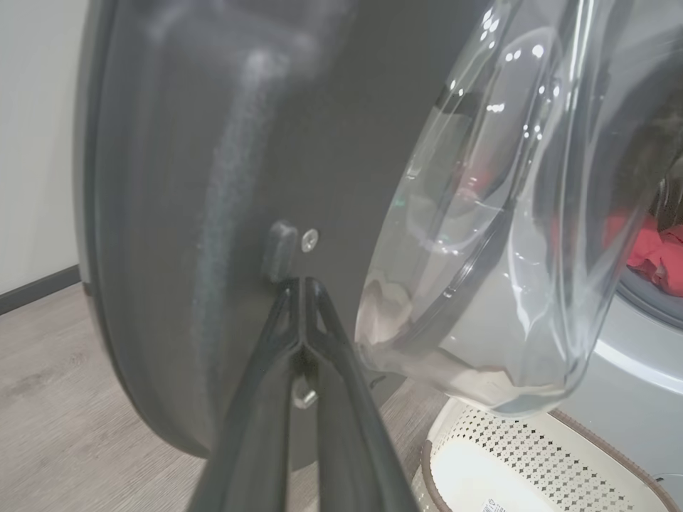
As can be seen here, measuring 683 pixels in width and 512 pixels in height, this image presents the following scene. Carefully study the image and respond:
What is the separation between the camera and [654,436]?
1.609 ft

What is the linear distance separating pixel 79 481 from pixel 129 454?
74 millimetres

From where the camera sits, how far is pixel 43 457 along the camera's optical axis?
0.47 metres

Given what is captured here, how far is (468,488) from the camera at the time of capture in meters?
0.55

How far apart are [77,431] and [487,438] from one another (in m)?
0.68

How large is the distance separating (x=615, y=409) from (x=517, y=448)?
0.15 meters

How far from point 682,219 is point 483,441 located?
0.44m

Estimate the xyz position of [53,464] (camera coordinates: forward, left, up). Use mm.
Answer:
(466, 437, -317)

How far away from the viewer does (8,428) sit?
0.49m

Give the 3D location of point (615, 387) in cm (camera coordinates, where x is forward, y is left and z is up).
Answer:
(49.7, -38.5, -18.6)

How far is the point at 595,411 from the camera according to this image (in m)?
0.53

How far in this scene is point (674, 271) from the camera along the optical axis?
0.47 meters

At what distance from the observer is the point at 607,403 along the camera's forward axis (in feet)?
1.68

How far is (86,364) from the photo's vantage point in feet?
1.97

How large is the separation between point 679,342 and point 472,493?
14.21 inches

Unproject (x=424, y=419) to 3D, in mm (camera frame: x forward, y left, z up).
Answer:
(507, -121, -238)

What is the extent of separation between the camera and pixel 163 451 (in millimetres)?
514

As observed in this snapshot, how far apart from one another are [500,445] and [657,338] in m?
0.28
